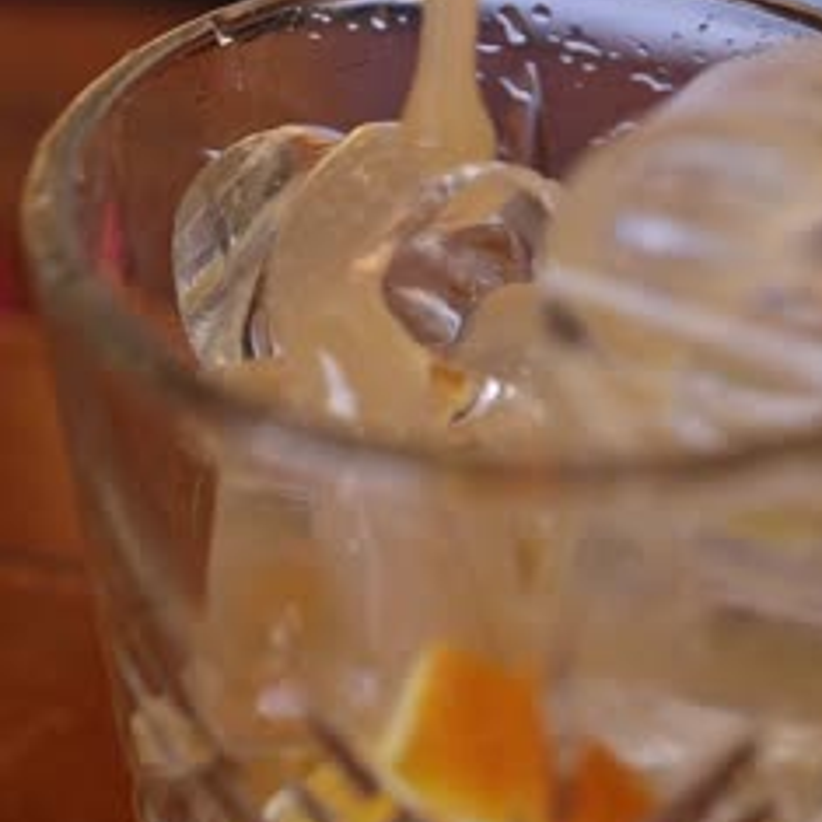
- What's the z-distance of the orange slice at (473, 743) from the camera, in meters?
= 0.297
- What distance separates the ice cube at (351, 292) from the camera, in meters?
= 0.338
